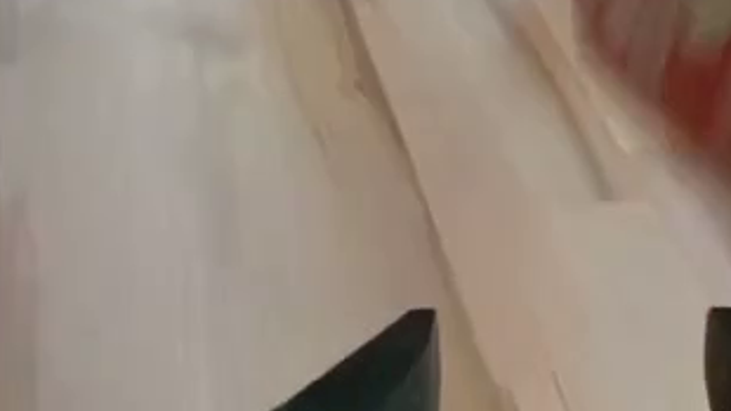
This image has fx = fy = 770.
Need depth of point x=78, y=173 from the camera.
approximately 27.5 centimeters
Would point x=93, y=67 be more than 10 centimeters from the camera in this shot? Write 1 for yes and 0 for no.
1
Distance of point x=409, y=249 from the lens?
approximately 26.8 centimeters
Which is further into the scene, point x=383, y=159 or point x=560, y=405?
point x=383, y=159
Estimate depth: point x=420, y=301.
approximately 25.5 centimeters
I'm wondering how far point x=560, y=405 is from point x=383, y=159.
approximately 11.4 centimeters
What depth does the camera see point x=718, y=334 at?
approximately 9.3 centimeters
